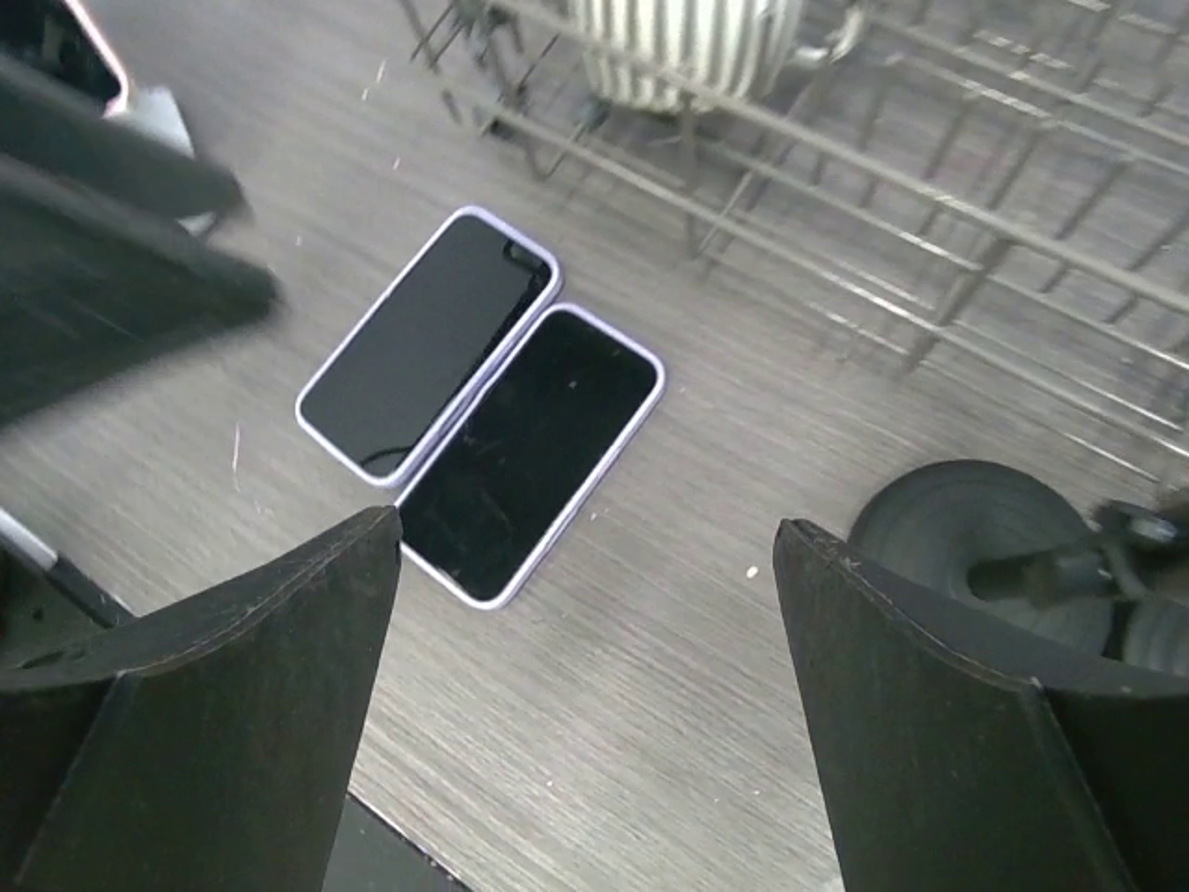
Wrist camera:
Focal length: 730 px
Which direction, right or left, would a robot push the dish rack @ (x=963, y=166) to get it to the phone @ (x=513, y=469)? left
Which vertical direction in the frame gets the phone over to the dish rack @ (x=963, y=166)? up
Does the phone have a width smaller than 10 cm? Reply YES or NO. YES
